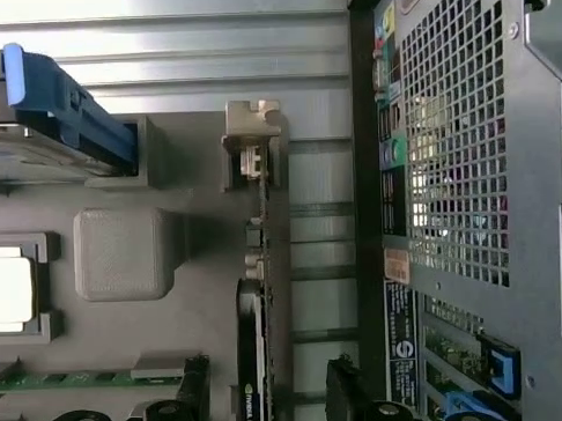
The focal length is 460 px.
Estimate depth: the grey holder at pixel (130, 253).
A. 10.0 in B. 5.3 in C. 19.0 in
B. 5.3 in
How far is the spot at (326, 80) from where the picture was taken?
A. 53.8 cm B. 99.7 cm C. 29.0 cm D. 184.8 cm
C. 29.0 cm
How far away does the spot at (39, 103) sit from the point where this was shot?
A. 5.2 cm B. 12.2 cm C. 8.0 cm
B. 12.2 cm
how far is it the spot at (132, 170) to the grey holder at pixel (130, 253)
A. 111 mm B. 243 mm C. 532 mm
A. 111 mm
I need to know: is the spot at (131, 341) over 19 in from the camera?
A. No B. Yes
A. No
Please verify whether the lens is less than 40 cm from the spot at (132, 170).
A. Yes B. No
A. Yes
